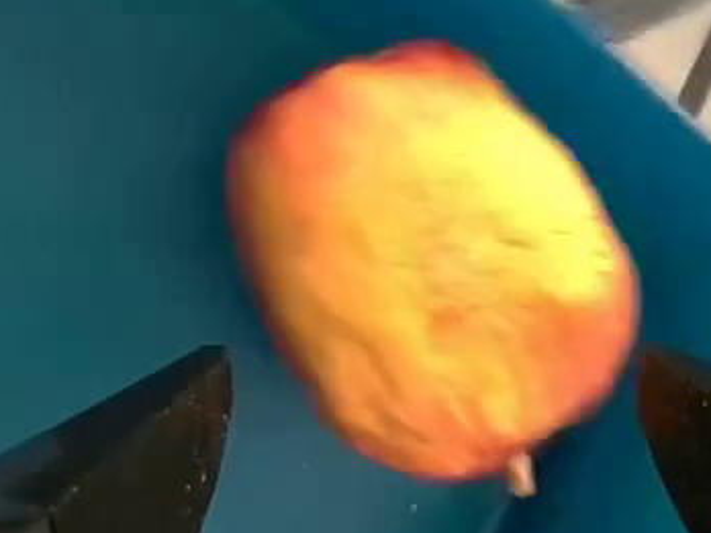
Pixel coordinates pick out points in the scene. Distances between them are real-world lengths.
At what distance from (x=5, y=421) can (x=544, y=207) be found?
13.2 centimetres

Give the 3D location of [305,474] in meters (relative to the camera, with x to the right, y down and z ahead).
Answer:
(-0.014, 0.058, 0.186)

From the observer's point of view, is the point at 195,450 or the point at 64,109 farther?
the point at 64,109

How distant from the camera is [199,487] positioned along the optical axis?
0.301 feet

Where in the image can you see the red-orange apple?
(434,264)

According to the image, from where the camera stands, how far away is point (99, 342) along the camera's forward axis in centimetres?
16.6

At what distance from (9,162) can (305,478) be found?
110 mm

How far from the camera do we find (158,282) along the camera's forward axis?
0.554ft

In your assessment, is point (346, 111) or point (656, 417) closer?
point (656, 417)

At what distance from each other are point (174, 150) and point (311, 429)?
8.4 cm

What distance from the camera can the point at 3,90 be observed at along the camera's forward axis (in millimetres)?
148

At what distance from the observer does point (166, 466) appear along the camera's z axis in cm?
8.1

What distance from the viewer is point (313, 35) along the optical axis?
0.571 feet

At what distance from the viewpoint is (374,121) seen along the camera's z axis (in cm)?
12.6

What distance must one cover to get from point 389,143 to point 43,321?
0.312 feet

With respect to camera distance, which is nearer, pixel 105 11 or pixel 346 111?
pixel 346 111

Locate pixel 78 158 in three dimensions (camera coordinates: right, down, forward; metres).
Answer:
(-0.064, -0.025, 0.156)

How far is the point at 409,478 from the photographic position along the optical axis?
199mm
